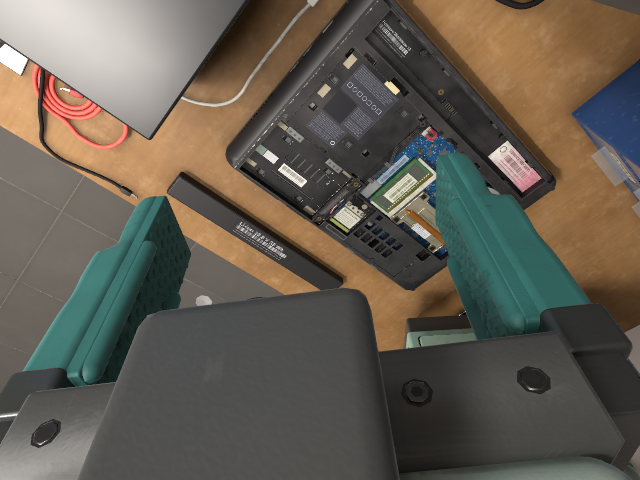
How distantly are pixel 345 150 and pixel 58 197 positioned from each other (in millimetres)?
1260

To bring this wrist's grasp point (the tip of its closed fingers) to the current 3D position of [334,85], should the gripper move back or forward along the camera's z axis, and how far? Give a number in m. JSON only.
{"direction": "forward", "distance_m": 0.253}

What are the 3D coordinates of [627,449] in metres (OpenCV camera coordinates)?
(0.055, 0.038, 0.077)

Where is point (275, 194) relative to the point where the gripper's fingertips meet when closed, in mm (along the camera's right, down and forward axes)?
(-45, -39, 325)

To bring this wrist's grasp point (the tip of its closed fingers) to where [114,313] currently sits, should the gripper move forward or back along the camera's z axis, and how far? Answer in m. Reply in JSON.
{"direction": "back", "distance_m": 0.050}

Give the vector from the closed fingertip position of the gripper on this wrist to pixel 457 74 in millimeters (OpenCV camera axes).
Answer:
(138, -148, 255)

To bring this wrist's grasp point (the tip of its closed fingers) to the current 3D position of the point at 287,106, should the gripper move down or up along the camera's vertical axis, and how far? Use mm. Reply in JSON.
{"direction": "up", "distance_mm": 120}

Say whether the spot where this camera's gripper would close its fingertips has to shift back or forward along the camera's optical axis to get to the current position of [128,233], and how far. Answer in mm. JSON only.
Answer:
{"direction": "back", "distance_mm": 23}

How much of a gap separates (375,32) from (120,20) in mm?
220

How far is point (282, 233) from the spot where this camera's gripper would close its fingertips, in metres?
0.395

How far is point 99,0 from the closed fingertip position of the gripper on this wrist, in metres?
0.221

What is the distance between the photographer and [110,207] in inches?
55.04

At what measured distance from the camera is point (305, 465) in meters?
0.039

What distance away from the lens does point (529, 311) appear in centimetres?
8.8

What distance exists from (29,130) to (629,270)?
78.2 centimetres

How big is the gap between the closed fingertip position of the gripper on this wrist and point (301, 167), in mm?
326

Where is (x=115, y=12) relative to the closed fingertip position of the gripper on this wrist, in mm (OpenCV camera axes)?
(-124, -133, 114)

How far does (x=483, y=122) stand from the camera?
0.448 meters

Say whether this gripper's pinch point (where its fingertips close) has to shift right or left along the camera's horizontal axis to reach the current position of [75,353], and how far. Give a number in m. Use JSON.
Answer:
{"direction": "left", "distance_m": 0.050}

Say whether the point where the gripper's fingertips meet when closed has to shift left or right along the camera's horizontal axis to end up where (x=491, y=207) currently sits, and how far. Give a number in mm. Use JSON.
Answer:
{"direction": "right", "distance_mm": 52}
